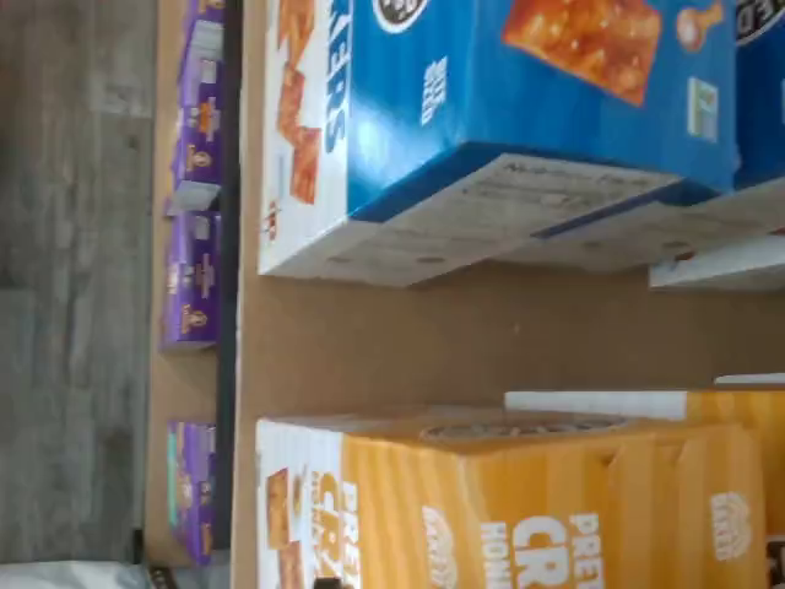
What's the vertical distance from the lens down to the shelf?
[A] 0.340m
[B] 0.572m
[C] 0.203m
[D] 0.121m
A
